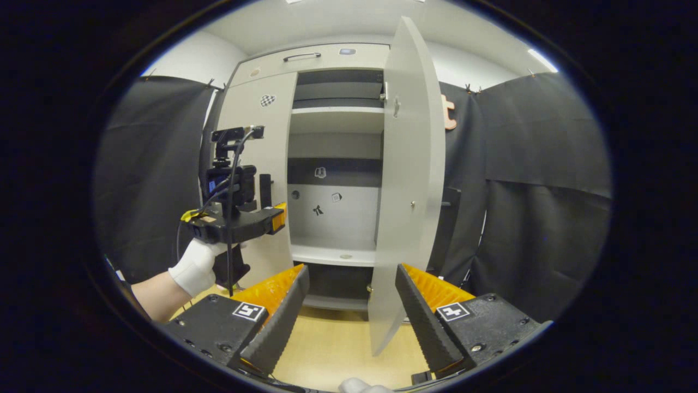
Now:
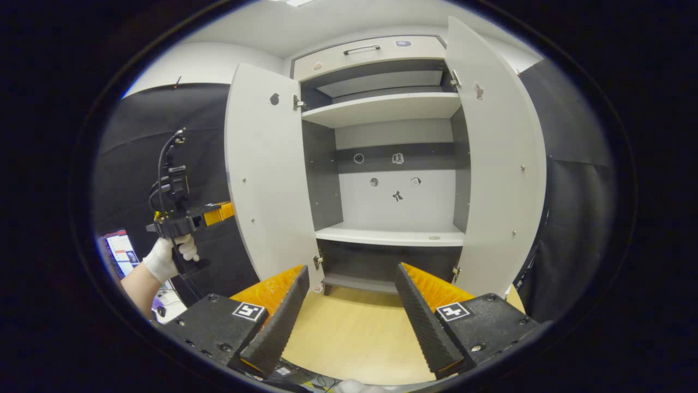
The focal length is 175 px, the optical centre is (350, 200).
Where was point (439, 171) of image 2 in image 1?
[361, 188]
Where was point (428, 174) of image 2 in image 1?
[349, 191]
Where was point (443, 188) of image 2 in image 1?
[363, 205]
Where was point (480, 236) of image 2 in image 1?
[384, 262]
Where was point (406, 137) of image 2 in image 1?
[331, 151]
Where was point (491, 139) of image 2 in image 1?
[397, 162]
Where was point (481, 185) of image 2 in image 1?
[387, 210]
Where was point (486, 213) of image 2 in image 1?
[388, 240]
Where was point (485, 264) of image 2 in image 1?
[385, 292]
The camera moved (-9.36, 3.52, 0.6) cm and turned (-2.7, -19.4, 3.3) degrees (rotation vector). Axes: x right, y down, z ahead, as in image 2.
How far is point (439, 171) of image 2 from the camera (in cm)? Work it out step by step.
In image 1: (361, 188)
Lens distortion: too large to triangulate
Depth by eye ≈ 64.6 cm
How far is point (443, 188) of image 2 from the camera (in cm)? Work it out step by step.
In image 1: (363, 205)
Lens distortion: too large to triangulate
Depth by eye ≈ 66.1 cm
